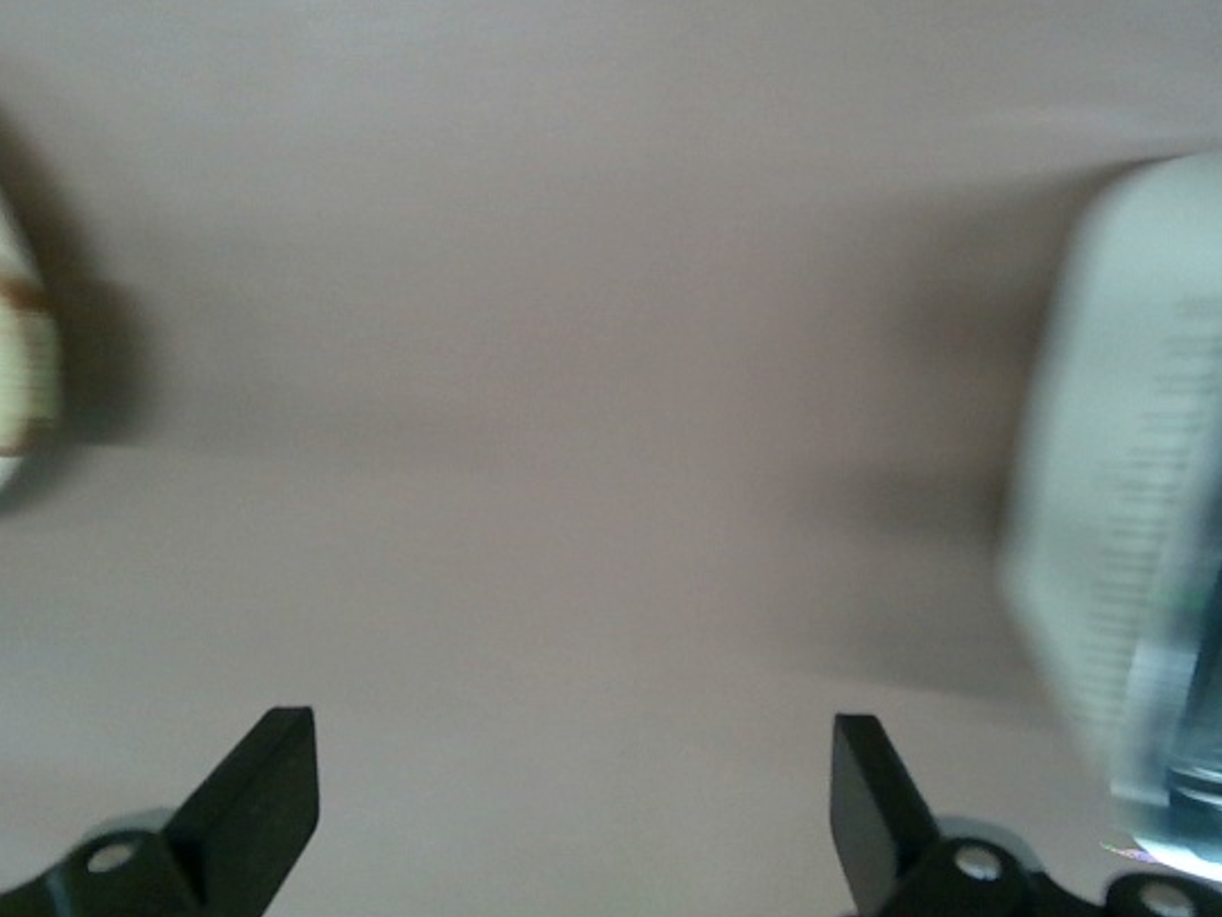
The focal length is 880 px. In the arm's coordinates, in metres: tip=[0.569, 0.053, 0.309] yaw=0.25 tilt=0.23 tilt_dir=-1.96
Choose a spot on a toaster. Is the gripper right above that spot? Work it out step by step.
Toaster: at (1200, 546)
Spot straight below the gripper: (694, 353)
Error right in the image ≈ 0.171 m
Error up in the image ≈ -0.017 m
Image right, in the arm's axes = (cos(yaw), sin(yaw)) = (cos(0.25), sin(0.25)) = (0.969, 0.247)
Image up, in the arm's axes = (-sin(yaw), cos(yaw)) = (-0.247, 0.969)
Move = error right × image right + error up × image up = 0.171 × (0.969, 0.247) + (-0.017) × (-0.247, 0.969) = (0.170, 0.026) m
Goal = tip + move = (0.569, 0.053) + (0.170, 0.026) = (0.739, 0.079) m
Distance to move = √(0.170² + 0.026²) = 0.172 m
Lined up (within 0.02 m)? 0.172 ≥ 0.02, so no
